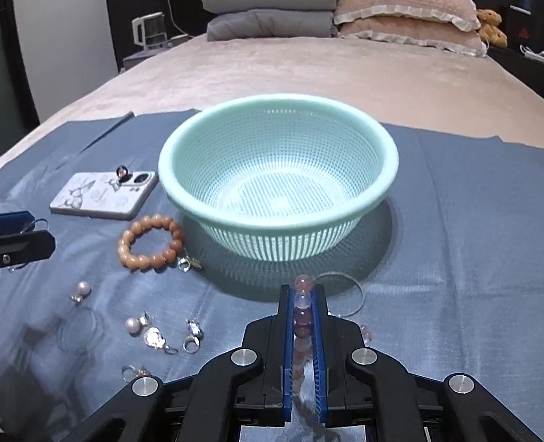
Prompt: Camera distance of point (327, 237)? Tell me briefly.
Response: Estimated at 234 mm.

Prompt: How far into the scene is point (253, 189), counting from the camera? Tell me briefly.
Response: 338 mm or so.

Prompt: Depth-wise, which is further back, point (183, 136) or point (460, 170)? Tell me briefly.
Response: Probably point (460, 170).

Prompt: I'd like to know the distance between point (460, 170) and point (327, 237). Tell me briefly.
Response: 234 mm

Prompt: Which object lies further away from the lens, point (405, 248) or point (467, 169)? Tell me briefly.
Response: It's point (467, 169).

Prompt: Can you tell how far point (104, 59) is from the camera? Tell me briefly.
Response: 1917 mm.

Prompt: How far apart, point to point, are point (183, 136) and point (253, 189)? Tell me briefly.
Response: Best guess: 94 mm.

